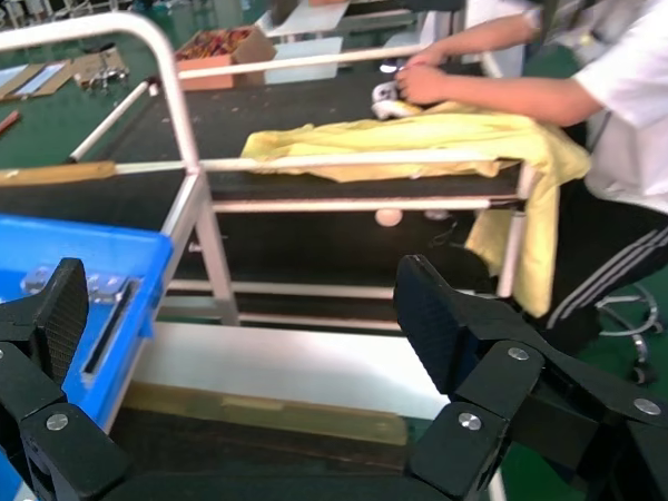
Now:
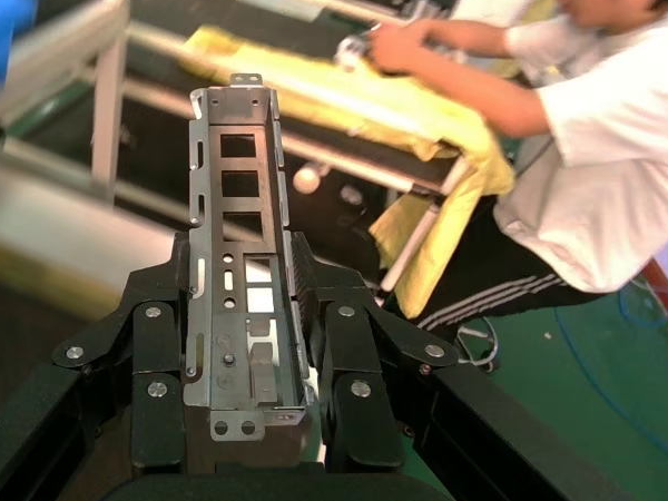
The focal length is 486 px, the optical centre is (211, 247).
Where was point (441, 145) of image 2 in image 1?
[501, 161]
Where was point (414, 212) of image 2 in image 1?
[502, 220]
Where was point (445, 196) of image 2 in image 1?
[525, 201]
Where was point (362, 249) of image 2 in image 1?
[468, 262]
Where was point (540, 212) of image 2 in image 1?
[635, 170]
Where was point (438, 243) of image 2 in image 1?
[536, 244]
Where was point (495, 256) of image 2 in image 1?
[605, 223]
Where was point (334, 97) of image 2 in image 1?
[387, 155]
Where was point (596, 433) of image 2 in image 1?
out of view
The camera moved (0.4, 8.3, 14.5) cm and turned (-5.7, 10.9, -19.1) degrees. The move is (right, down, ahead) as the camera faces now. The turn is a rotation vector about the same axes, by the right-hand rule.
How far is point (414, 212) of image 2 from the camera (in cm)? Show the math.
Same point in image 1: (502, 220)
Lens distortion: small
Corrected for the turn = (502, 220) rotated by (5.7, -10.9, 19.1) degrees = (391, 251)
Disparity in y = 251 - 212 = 39 px
Pixels from centre = 251 - 247 = 4 px
Depth = (focal length · move down - pixels from centre · move ahead) / disparity = (486 · 8.3 - 4 · 14.5) / 39 = (4033.8 - 58) / 39 = 3975.8 / 39 = 101.9 cm
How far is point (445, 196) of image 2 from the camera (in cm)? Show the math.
Same point in image 1: (525, 201)
Lens distortion: small
Corrected for the turn = (525, 201) rotated by (5.7, -10.9, 19.1) degrees = (415, 241)
Disparity in y = 241 - 196 = 45 px
Pixels from centre = 241 - 247 = -6 px
Depth = (focal length · move down - pixels from centre · move ahead) / disparity = (486 · 8.3 - (-6) · 14.5) / 45 = (4033.8 - (-87)) / 45 = 4120.8 / 45 = 91.6 cm
